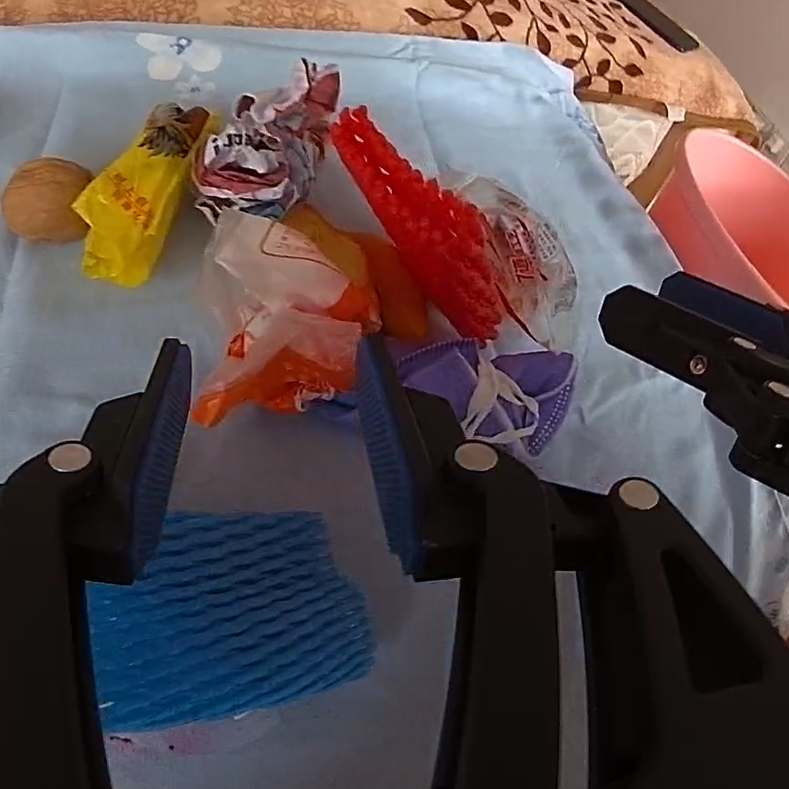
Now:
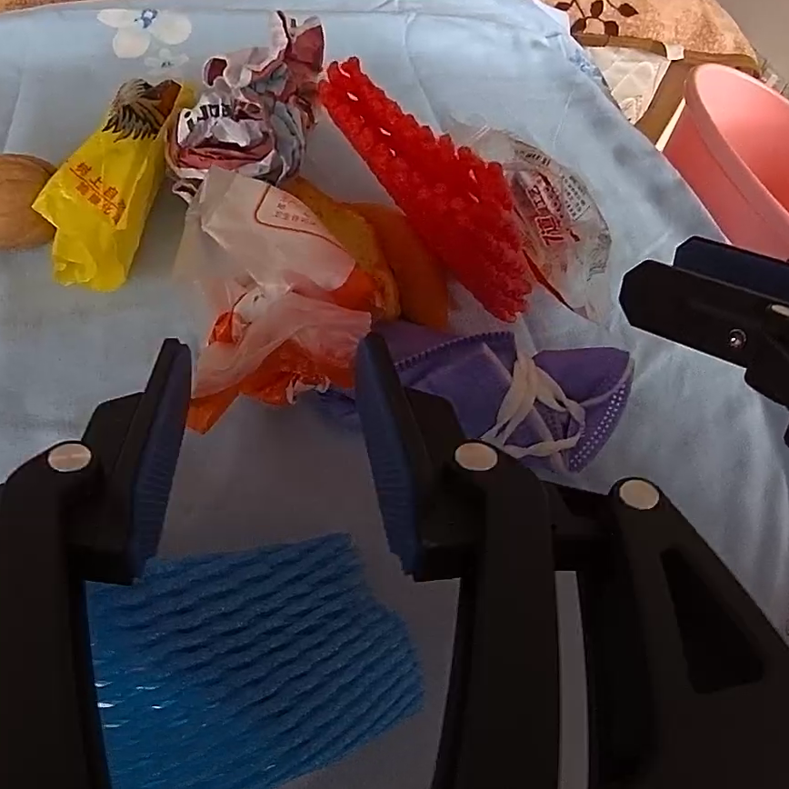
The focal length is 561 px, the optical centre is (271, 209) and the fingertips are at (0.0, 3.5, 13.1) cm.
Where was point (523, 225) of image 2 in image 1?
[498, 262]
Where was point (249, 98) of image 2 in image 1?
[270, 132]
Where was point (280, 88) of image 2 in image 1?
[297, 124]
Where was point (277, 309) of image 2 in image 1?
[279, 322]
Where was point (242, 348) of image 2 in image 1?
[249, 357]
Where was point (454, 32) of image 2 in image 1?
[461, 82]
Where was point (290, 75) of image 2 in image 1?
[307, 114]
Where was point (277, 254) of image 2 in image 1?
[280, 278]
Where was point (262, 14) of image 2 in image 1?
[286, 52]
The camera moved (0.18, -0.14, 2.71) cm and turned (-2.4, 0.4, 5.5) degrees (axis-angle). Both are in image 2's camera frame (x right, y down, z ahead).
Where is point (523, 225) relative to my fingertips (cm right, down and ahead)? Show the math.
Same point in image 1: (498, 262)
Lens distortion: too large to triangulate
Estimated depth ≈ 17.1 cm
Right of the camera ≈ 8.3 cm
Down from the camera ≈ 0.5 cm
From the fingertips = (right, down, depth) - fingertips = (8.3, 0.5, 17.1) - (0.0, 3.5, 13.1) = (8.3, -3.0, 4.0) cm
Would closing now pinch that exact spot? no
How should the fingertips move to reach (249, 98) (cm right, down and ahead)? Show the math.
Same point in image 1: (270, 132)
Lens distortion: small
With the camera's turn undone = (270, 132) rotated by (2.4, -0.4, -5.5) degrees = (258, 109)
Disparity in y = 109 - 98 = 11 px
Pixels from centre = 109 - 209 = -100 px
Depth = (focal length · move down - pixels from centre · move ahead) / disparity = (561 · (-0.14) - (-100) · 2.71) / 11 = (-78.54 - (-271)) / 11 = 192.46 / 11 = 17.5 cm
Right of the camera = (x - centre x) · depth / focal length = (249 - 271) · 17.5 / 561 = -0.7 cm
Down from the camera = (y - centre y) · depth / focal length = (98 - 209) · 17.5 / 561 = -3.5 cm
From the fingertips = (right, down, depth) - fingertips = (-0.7, -3.5, 17.5) - (0.0, 3.5, 13.1) = (-0.7, -7.0, 4.4) cm
Would closing now pinch that exact spot? no
